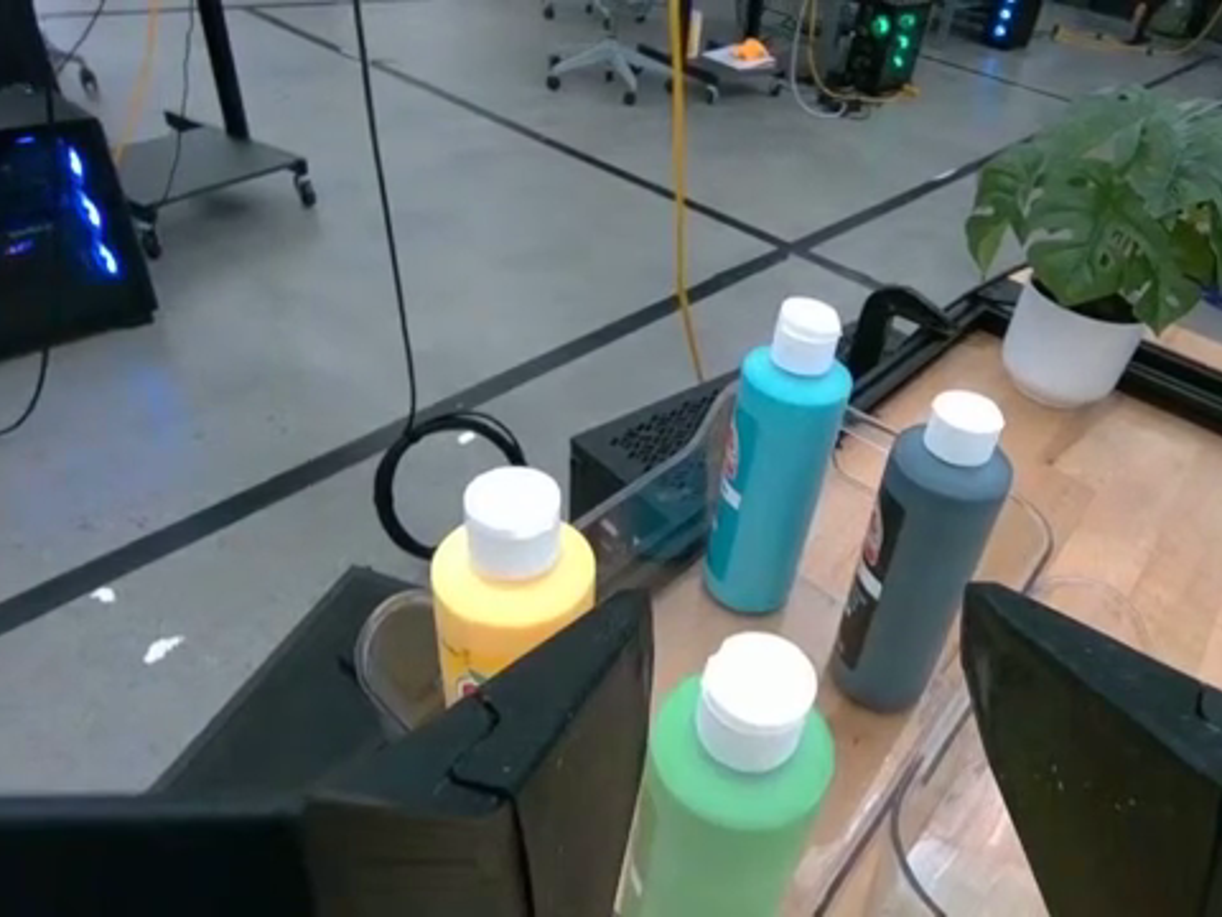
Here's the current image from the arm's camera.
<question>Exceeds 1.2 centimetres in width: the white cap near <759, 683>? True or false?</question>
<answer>true</answer>
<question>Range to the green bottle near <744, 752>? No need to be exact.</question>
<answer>approximately 20 centimetres</answer>
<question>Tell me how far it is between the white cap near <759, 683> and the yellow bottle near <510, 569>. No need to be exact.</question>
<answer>approximately 8 centimetres</answer>
